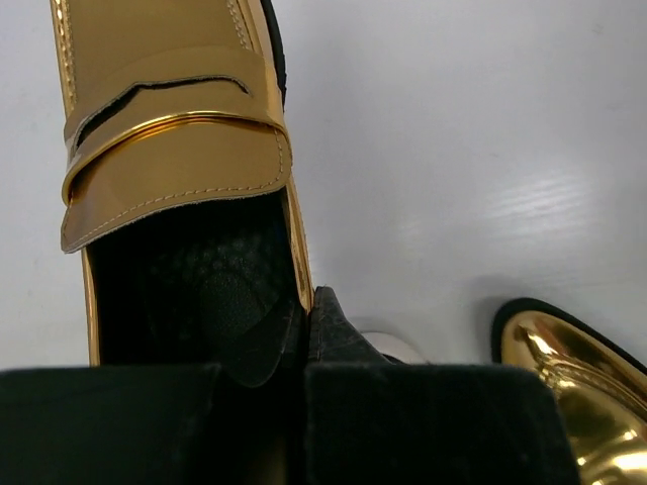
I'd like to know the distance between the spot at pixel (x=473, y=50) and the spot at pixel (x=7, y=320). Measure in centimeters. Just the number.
47.1
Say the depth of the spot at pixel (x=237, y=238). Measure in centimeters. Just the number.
15.1
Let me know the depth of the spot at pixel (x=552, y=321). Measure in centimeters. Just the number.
22.1
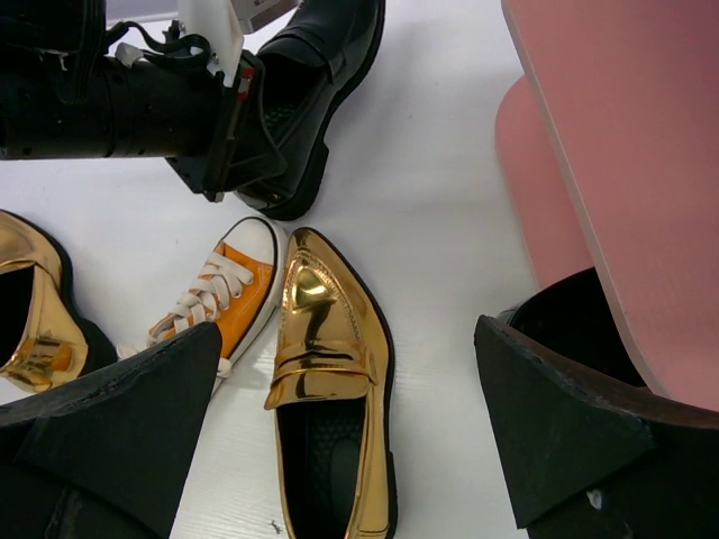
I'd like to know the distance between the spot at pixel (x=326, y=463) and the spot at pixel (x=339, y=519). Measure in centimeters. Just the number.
4.5
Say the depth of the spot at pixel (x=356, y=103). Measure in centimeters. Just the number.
52.6
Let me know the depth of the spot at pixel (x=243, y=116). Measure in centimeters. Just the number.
29.2
